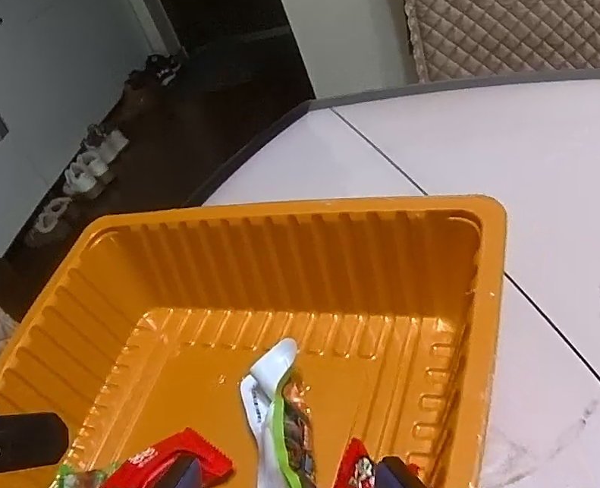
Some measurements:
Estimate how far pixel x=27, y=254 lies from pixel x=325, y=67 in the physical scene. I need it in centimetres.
137.3cm
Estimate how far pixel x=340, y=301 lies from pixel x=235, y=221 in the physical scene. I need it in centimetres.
7.7cm
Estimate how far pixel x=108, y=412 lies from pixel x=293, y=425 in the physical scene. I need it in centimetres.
14.3cm
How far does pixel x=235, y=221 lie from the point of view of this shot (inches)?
13.0in
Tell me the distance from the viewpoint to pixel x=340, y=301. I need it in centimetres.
33.1cm
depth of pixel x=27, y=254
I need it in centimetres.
204.8cm
